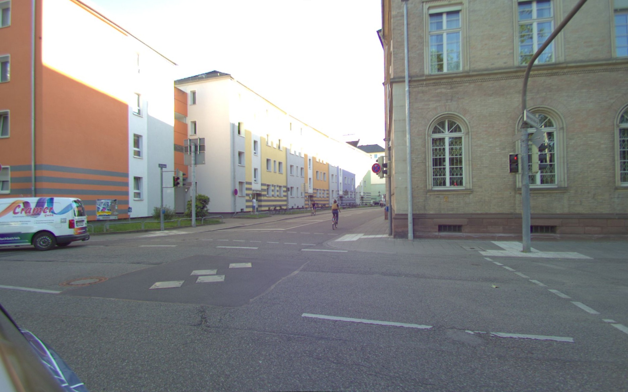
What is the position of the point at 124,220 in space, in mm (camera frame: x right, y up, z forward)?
(-11800, -1603, 20847)

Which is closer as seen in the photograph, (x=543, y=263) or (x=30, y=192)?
(x=543, y=263)

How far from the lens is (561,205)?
11205 millimetres

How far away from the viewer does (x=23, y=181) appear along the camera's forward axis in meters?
15.9

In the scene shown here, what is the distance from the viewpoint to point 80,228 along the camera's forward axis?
1134cm

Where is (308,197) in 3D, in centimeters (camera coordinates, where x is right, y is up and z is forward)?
(-11, -38, 4853)

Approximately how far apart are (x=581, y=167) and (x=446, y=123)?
4.58m

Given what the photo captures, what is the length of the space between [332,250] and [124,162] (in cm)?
1667

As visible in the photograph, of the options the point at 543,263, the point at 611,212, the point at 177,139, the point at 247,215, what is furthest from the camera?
the point at 247,215

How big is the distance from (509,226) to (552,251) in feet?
6.16

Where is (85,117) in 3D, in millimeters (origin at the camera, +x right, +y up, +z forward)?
(-12418, 4204, 18155)

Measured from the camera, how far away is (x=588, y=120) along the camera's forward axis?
11054 mm

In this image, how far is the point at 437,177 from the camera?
1240 cm

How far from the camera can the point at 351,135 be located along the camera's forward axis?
36681mm

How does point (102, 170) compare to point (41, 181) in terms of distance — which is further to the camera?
point (102, 170)

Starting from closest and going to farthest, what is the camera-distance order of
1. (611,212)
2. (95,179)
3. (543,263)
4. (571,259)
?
1. (543,263)
2. (571,259)
3. (611,212)
4. (95,179)

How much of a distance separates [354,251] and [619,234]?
8.80 m

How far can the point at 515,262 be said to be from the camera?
8.01 m

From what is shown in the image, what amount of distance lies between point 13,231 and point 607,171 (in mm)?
19697

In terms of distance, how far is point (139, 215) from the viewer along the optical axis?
71.9 feet

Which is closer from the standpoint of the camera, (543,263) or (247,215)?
(543,263)

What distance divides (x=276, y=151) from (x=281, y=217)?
930cm

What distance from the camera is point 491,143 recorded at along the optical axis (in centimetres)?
1173
